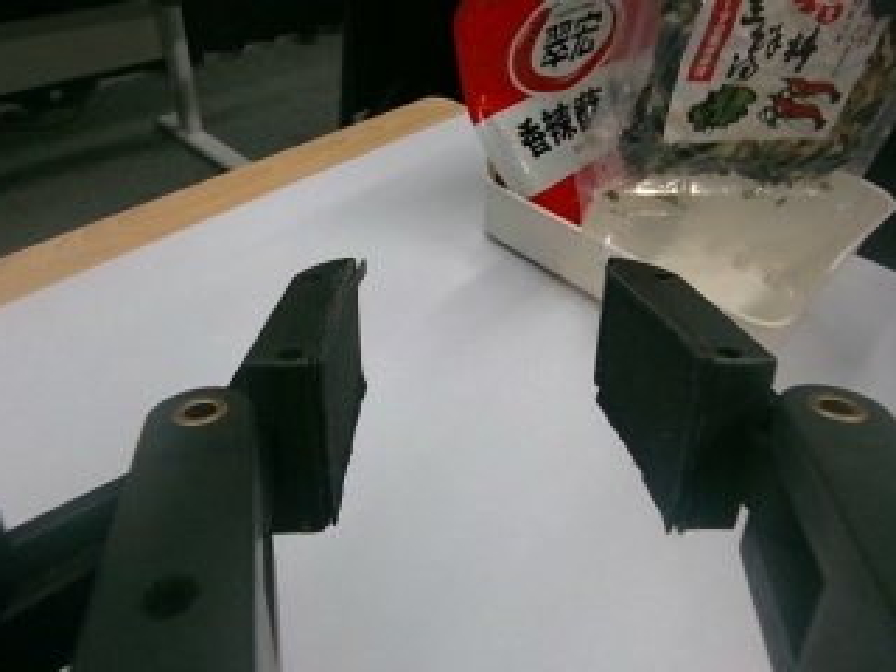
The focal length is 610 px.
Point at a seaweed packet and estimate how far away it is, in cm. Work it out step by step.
Location: (553, 54)
Endpoints: (469, 112), (628, 112)
Size in the image = 628 - 469 = 159 px
True size ≈ 9.8 cm
Depth = focal length × true size / size in the image = 610 × 9.8 / 159 = 37.6 cm
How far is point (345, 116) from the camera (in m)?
1.605
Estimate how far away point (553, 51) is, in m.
0.387
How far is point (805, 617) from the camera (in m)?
0.066
